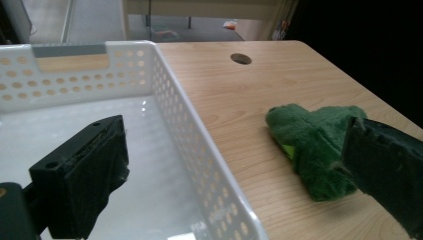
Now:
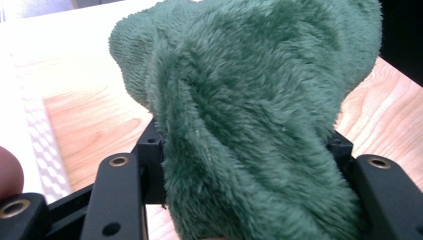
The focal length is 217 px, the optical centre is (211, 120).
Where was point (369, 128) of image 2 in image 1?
hidden
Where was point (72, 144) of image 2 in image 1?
hidden
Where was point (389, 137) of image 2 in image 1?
hidden
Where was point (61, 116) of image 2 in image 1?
hidden
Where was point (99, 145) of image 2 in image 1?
hidden
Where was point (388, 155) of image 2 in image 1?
hidden
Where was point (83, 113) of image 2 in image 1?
hidden
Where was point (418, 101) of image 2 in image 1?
out of view
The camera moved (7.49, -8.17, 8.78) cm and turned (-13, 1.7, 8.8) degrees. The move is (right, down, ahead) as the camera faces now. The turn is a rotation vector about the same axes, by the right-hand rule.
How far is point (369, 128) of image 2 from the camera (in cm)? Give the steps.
Match in image 1: hidden, so can't triangulate
Estimated depth ≈ 26.7 cm
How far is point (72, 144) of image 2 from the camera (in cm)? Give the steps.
Match in image 1: hidden, so can't triangulate
Estimated depth ≈ 21.8 cm
